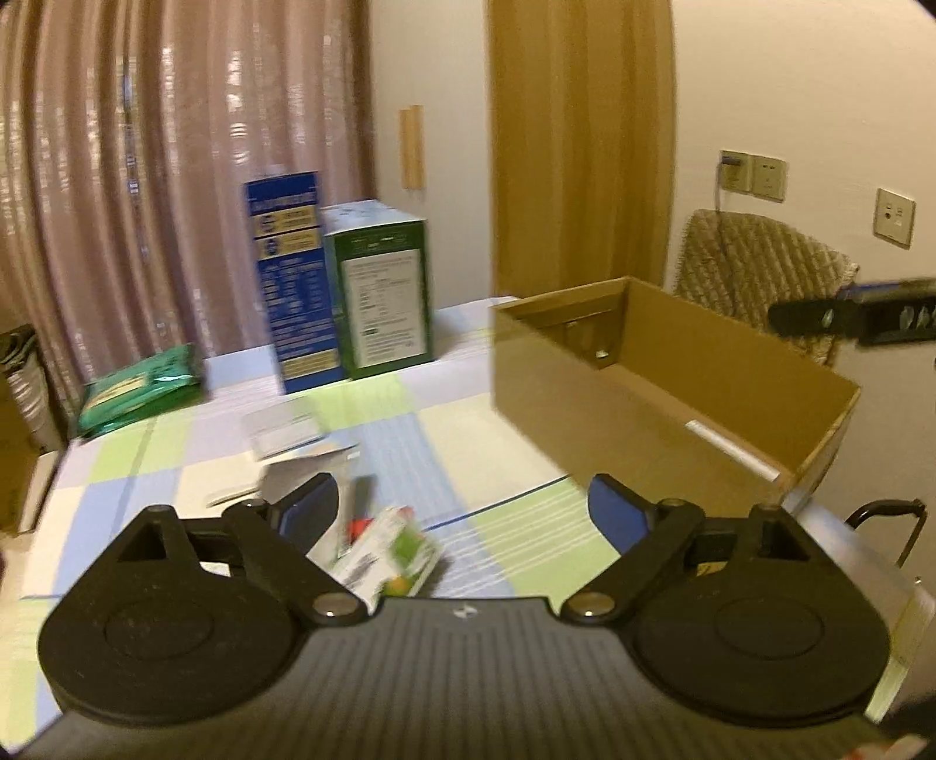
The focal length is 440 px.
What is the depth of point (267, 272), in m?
0.470
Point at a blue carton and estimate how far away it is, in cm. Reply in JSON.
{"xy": [281, 204], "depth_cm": 44.1}
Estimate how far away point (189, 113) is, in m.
1.005
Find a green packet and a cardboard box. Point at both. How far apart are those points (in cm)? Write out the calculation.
Green packet: pixel (161, 383), depth ≈ 49.3 cm
Cardboard box: pixel (375, 244), depth ≈ 50.6 cm
Difference in the image plane ≈ 35.1 cm
Depth difference = 50.6 − 49.3 = 1.3 cm
Total distance = √(difference in the image plane² + depth difference²) = √(35.1² + 1.3²) = 35.1 cm
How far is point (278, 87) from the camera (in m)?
1.102
